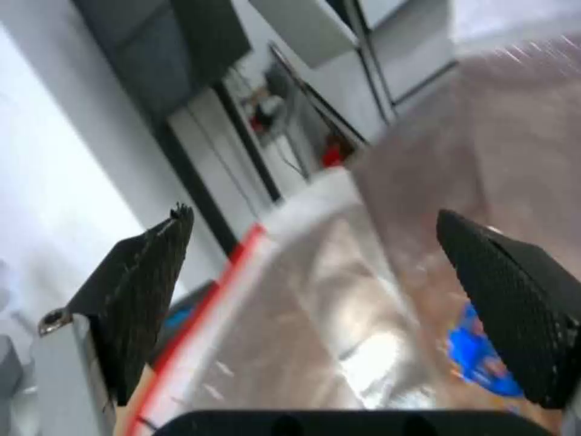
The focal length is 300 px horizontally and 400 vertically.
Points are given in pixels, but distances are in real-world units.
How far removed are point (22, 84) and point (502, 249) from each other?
85.5 centimetres

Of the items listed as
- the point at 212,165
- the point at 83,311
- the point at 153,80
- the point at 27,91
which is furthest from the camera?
the point at 212,165

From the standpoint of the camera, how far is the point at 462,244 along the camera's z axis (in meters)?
0.106

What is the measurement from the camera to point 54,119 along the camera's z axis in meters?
0.647

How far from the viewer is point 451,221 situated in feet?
0.370

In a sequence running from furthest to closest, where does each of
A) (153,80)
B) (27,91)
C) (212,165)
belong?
(212,165) > (153,80) > (27,91)

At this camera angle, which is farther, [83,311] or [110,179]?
[110,179]

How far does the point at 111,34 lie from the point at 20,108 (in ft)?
0.745

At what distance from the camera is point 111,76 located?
0.775 meters

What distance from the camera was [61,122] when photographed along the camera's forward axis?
2.123 feet

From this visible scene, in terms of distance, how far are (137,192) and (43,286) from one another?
405 millimetres

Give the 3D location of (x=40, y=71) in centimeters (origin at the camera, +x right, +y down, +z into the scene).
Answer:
(-53.4, -23.7, 62.1)

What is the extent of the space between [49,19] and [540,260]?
0.931 m

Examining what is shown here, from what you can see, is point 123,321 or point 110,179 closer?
point 123,321

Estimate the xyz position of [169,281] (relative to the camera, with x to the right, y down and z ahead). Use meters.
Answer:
(-0.043, 0.017, 0.103)

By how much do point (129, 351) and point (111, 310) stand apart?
0.041 feet

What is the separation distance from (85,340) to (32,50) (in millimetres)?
798

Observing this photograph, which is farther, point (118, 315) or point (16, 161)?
point (16, 161)

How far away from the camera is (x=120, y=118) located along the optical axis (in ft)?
2.499

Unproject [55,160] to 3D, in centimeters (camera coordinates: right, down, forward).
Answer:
(-55.9, -10.4, 69.0)

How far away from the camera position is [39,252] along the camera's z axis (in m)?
0.808

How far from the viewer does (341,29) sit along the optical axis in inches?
55.62

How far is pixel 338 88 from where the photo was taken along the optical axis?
268.1cm
